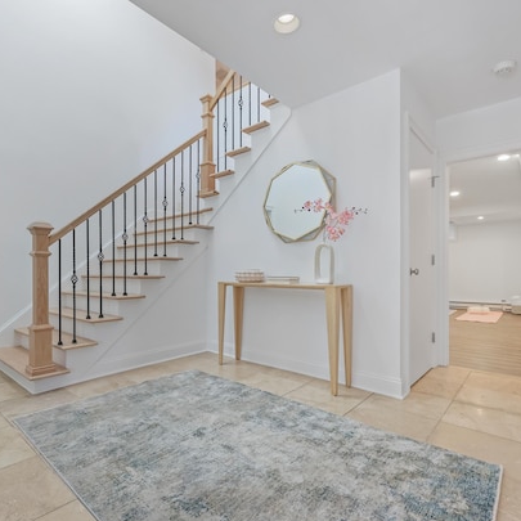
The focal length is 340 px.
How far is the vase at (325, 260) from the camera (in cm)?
278.3
